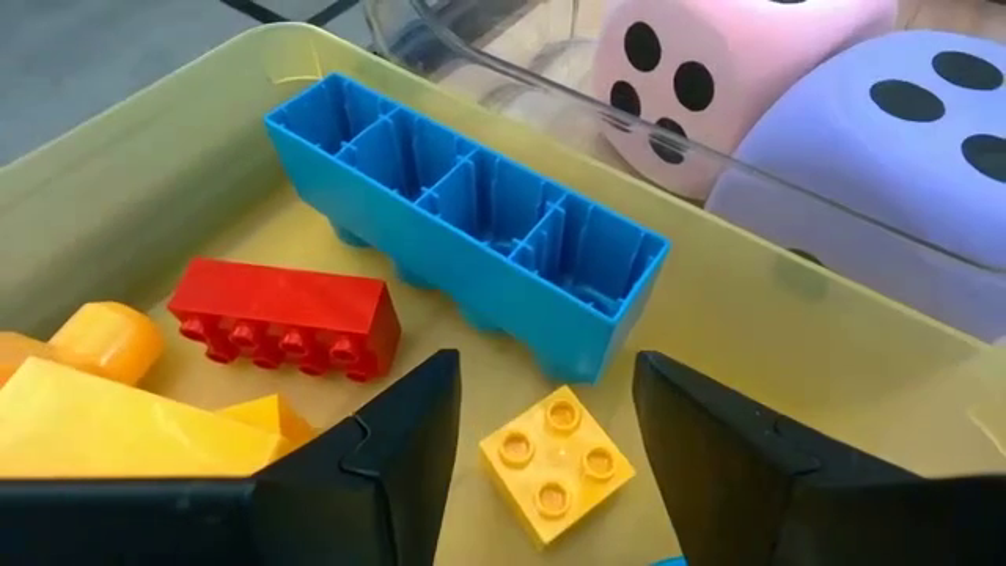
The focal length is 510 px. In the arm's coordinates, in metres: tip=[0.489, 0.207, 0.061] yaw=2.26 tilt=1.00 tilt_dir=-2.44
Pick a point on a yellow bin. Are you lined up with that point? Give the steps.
Yellow bin: pixel (157, 173)
Where the gripper would land if lowered straight down: (545, 445)
Offset right in the image ≈ -0.125 m
Offset up in the image ≈ 0.078 m
Image right, in the arm's axes = (cos(yaw), sin(yaw)) = (cos(2.26), sin(2.26)) = (-0.636, 0.772)
Image up, in the arm's axes = (-sin(yaw), cos(yaw)) = (-0.772, -0.636)
Move = offset right × image right + offset up × image up = -0.125 × (-0.636, 0.772) + 0.078 × (-0.772, -0.636) = (0.019, -0.146) m
Target = tip + move = (0.489, 0.207) + (0.019, -0.146) = (0.508, 0.061) m
Distance to move = √(0.019² + (-0.146)²) = 0.147 m
Lined up (within 0.02 m)? 0.147 ≥ 0.02, so no
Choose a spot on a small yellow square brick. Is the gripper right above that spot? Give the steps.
Small yellow square brick: pixel (560, 456)
Where the gripper would land if lowered straight down: (545, 445)
Offset right in the image ≈ 0.004 m
Offset up in the image ≈ -0.003 m
Image right, in the arm's axes = (cos(yaw), sin(yaw)) = (cos(2.26), sin(2.26)) = (-0.636, 0.772)
Image up, in the arm's axes = (-sin(yaw), cos(yaw)) = (-0.772, -0.636)
Move = offset right × image right + offset up × image up = 0.004 × (-0.636, 0.772) + (-0.003) × (-0.772, -0.636) = (0.000, 0.005) m
Target = tip + move = (0.489, 0.207) + (0.000, 0.005) = (0.489, 0.212) m
Distance to move = √(0.000² + 0.005²) = 0.005 m
Lined up (within 0.02 m)? 0.005 < 0.02, so yes
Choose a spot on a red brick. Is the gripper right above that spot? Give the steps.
Red brick: pixel (283, 315)
Where the gripper would land if lowered straight down: (545, 445)
Offset right in the image ≈ -0.076 m
Offset up in the image ≈ 0.032 m
Image right, in the arm's axes = (cos(yaw), sin(yaw)) = (cos(2.26), sin(2.26)) = (-0.636, 0.772)
Image up, in the arm's axes = (-sin(yaw), cos(yaw)) = (-0.772, -0.636)
Move = offset right × image right + offset up × image up = -0.076 × (-0.636, 0.772) + 0.032 × (-0.772, -0.636) = (0.024, -0.079) m
Target = tip + move = (0.489, 0.207) + (0.024, -0.079) = (0.513, 0.128) m
Distance to move = √(0.024² + (-0.079)²) = 0.083 m
Lined up (within 0.02 m)? 0.083 ≥ 0.02, so no
